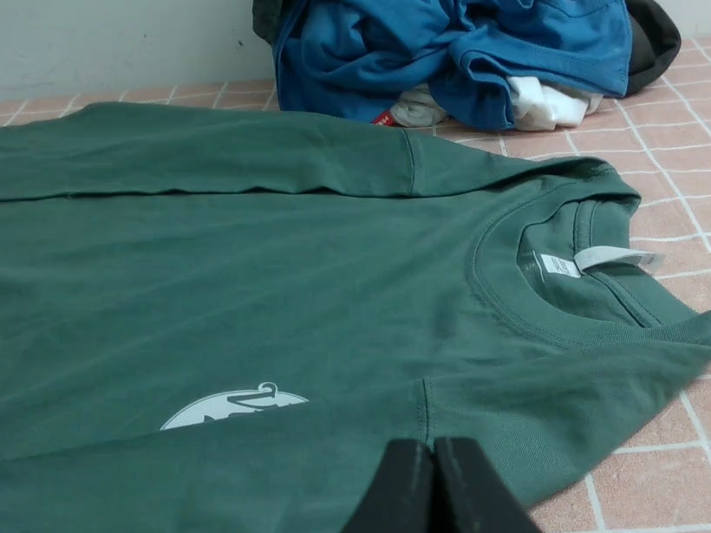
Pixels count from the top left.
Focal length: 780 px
[request] How far away does pixel (x=265, y=373) sit from the point where this was shot in inches?
[reply] 13.8 inches.
[request] How far away does pixel (x=71, y=473) sit from the point where this was shot in inches?
[reply] 12.0 inches.
[request] How far away does pixel (x=131, y=9) sit from the point where this was shot in inches?
[reply] 27.9 inches.
